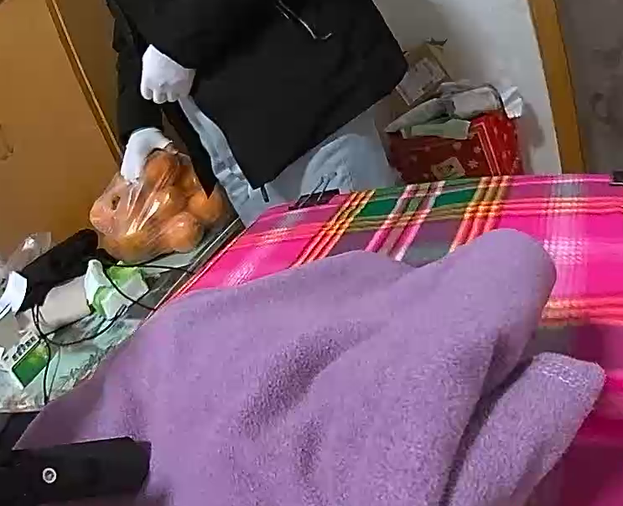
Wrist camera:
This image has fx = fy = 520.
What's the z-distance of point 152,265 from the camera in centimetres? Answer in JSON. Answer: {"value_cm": 101.9}
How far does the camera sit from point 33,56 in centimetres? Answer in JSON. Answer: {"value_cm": 112.6}
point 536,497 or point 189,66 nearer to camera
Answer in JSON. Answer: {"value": "point 536,497"}
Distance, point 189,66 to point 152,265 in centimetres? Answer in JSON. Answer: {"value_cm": 43.5}
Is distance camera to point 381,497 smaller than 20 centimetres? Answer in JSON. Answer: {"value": true}
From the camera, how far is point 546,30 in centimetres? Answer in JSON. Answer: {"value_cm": 119.6}
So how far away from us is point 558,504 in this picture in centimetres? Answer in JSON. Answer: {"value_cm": 15.5}
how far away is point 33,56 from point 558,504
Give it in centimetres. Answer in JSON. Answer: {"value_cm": 141.5}
